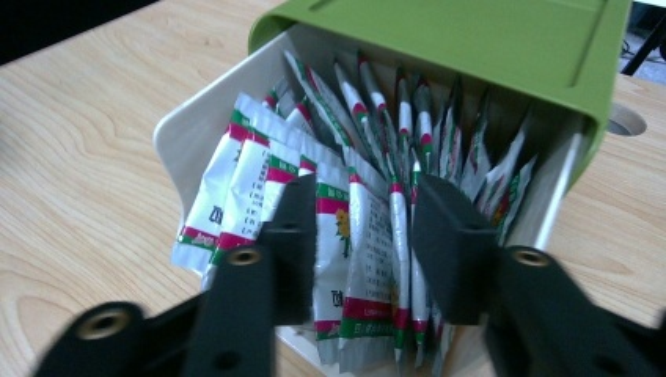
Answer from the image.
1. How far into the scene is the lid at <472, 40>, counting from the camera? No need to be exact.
That's 15cm.
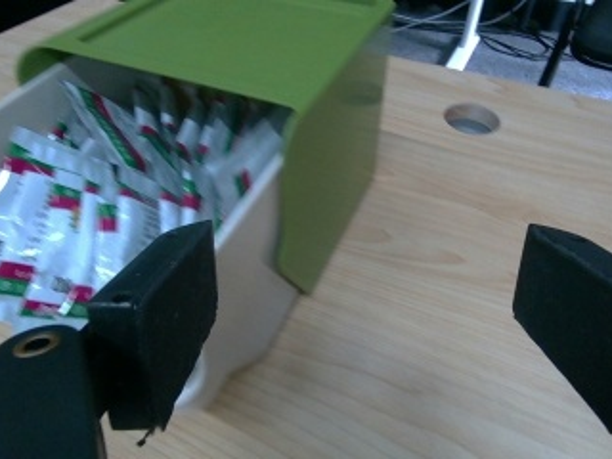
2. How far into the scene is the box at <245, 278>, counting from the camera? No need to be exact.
That's 17cm.
